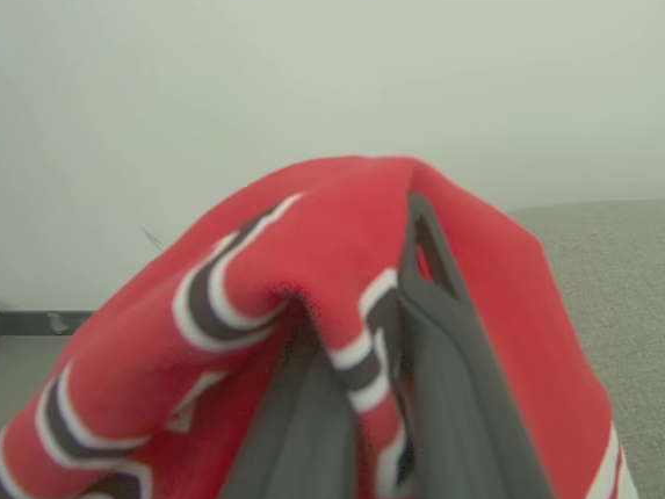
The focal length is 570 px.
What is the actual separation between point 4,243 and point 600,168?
0.889 metres

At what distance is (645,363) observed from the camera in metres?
0.324

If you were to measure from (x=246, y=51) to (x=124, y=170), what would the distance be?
255 millimetres

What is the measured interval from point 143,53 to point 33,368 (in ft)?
1.731

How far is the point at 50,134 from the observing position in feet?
2.701

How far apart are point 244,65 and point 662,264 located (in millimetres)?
540

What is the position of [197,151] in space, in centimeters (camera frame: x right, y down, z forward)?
(-18.3, -13.6, 80.4)

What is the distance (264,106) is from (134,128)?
0.617 ft

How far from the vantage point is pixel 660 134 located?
69.6cm

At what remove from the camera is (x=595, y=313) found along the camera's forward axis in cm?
36.9

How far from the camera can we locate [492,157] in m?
0.745

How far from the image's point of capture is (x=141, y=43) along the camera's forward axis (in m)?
0.741

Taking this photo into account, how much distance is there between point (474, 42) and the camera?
2.218 feet

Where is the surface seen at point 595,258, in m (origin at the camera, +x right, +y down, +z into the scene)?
(0.198, 0.006, 0.421)

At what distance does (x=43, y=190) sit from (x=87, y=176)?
79mm

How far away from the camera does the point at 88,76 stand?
30.42 inches

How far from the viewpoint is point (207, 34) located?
72.1 cm

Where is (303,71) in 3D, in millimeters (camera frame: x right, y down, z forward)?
(-35, -225, 726)
